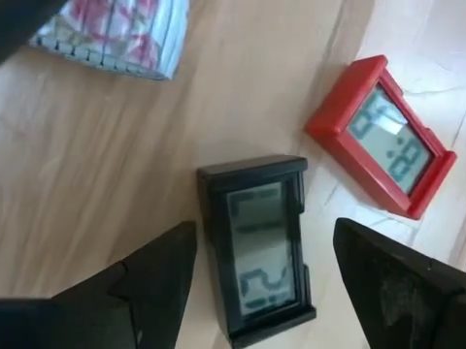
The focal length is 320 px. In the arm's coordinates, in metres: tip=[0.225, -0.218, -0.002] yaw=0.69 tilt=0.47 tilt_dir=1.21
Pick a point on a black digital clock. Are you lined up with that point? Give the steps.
Black digital clock: pixel (257, 247)
Where the gripper would land: (269, 232)
Offset right in the image: about -0.005 m
Offset up in the image: about -0.003 m
Image right, in the arm's axes = (cos(yaw), sin(yaw)) = (cos(0.69), sin(0.69)) = (0.771, 0.637)
Image up, in the arm's axes = (-sin(yaw), cos(yaw)) = (-0.637, 0.771)
Move = offset right * image right + offset up * image up = -0.005 * (0.771, 0.637) + (-0.003) * (-0.637, 0.771) = (-0.002, -0.005) m
Target = tip + move = (0.225, -0.218) + (-0.002, -0.005) = (0.223, -0.223) m
Distance to move = sqrt((-0.002)^2 + (-0.005)^2) = 0.005 m
Lined up (within 0.02 m)? 0.005 < 0.02, so yes
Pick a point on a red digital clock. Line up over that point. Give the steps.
Red digital clock: pixel (382, 136)
Where the gripper would land: (269, 232)
Offset right in the image: about 0.050 m
Offset up in the image: about 0.034 m
Image right, in the arm's axes = (cos(yaw), sin(yaw)) = (cos(0.69), sin(0.69)) = (0.771, 0.637)
Image up, in the arm's axes = (-sin(yaw), cos(yaw)) = (-0.637, 0.771)
Move = offset right * image right + offset up * image up = 0.050 * (0.771, 0.637) + 0.034 * (-0.637, 0.771) = (0.017, 0.058) m
Target = tip + move = (0.225, -0.218) + (0.017, 0.058) = (0.242, -0.160) m
Distance to move = sqrt(0.017^2 + 0.058^2) = 0.060 m
Lined up before moving (within 0.02 m)? 0.060 >= 0.02, so no
